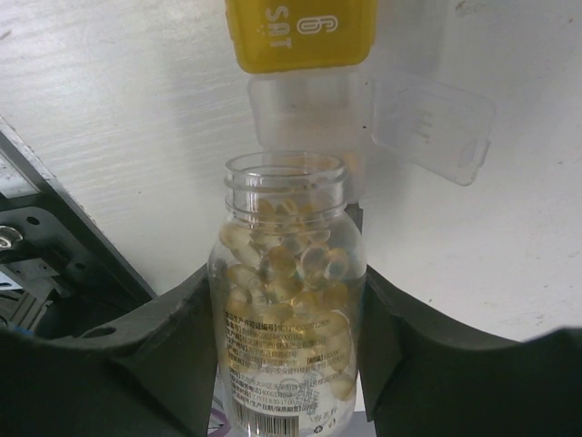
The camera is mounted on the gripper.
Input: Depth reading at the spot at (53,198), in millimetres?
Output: About 189 millimeters.
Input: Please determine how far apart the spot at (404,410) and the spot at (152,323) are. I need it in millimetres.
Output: About 59 millimeters.
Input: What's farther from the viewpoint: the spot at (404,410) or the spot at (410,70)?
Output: The spot at (410,70).
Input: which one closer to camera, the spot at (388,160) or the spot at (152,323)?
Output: The spot at (152,323).
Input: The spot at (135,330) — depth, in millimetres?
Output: About 73 millimeters.
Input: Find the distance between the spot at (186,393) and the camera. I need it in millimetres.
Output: About 88 millimeters.
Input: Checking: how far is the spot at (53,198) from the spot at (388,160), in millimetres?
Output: About 176 millimeters.
